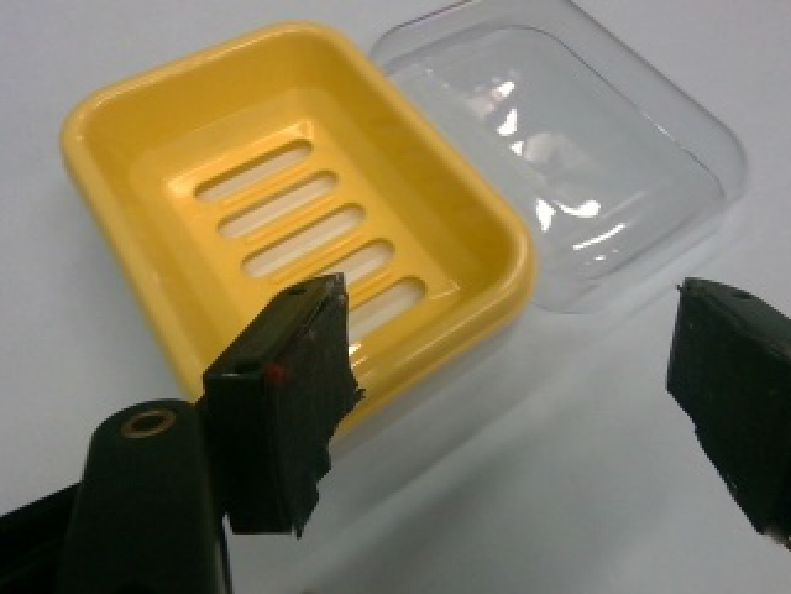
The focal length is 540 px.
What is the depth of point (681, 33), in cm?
25.0
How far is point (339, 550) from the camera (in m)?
0.14
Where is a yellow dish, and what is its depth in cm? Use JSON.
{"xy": [268, 176], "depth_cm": 18.2}
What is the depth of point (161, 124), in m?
0.17
